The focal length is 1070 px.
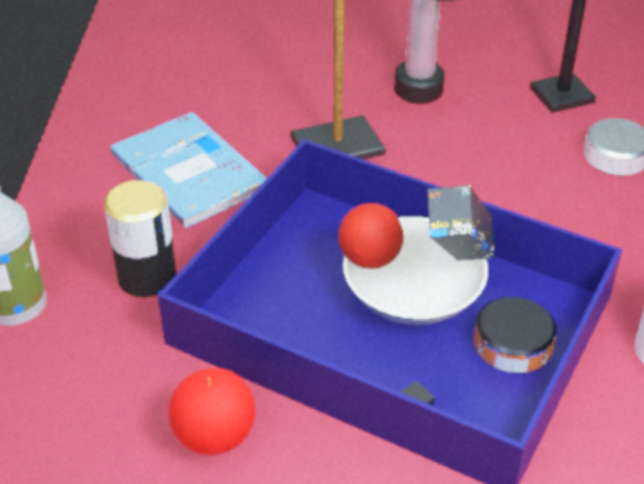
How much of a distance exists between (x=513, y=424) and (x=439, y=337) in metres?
0.13

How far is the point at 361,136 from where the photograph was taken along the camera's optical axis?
55.15 inches

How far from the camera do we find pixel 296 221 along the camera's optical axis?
1297 mm

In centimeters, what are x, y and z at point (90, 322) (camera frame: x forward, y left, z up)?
(118.0, 25.1, -8.8)

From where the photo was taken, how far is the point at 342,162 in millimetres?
1281

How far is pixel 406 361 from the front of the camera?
1134 mm

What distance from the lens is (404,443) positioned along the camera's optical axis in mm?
1049

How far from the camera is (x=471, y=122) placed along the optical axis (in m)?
1.45

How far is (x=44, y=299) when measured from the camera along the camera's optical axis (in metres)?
1.20

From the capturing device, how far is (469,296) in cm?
116.9

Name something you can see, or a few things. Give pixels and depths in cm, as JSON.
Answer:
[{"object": "can", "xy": [618, 147], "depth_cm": 135.1}, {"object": "bowl", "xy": [419, 281], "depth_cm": 121.6}]

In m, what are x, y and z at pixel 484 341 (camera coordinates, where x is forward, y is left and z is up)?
(1.113, -0.169, -0.103)

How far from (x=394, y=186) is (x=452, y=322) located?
0.19 metres
